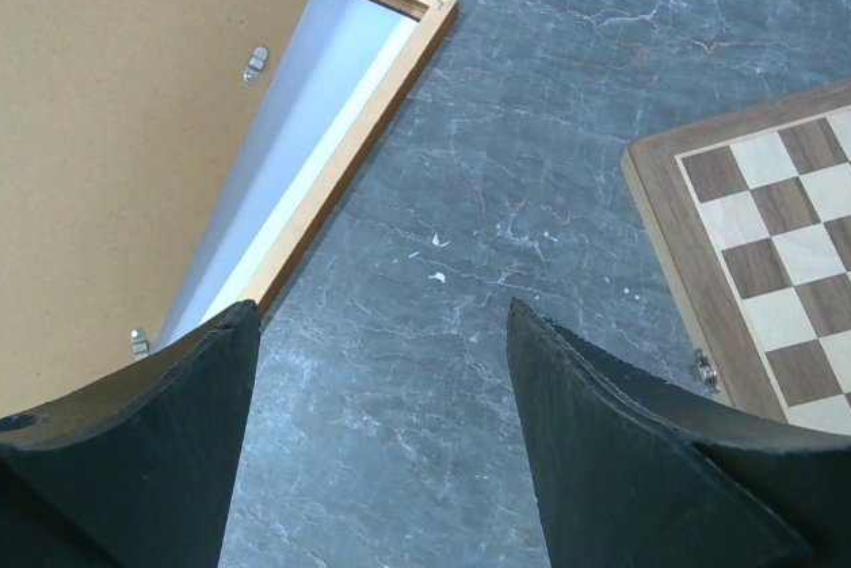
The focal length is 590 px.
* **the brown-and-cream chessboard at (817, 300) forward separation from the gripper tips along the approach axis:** 10 cm
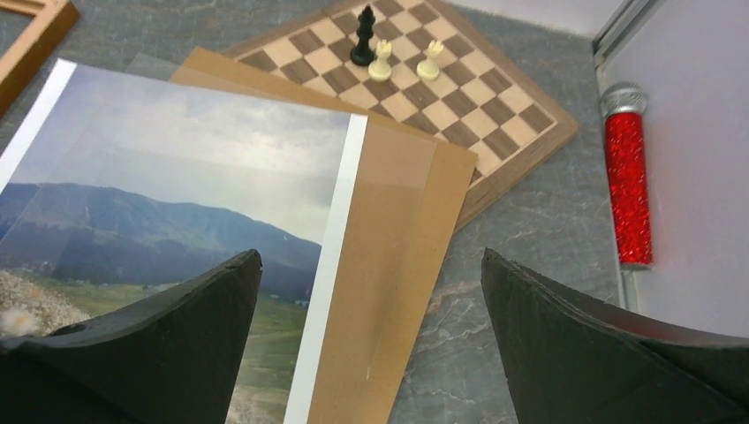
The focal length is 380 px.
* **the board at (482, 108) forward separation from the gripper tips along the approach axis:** 26 cm
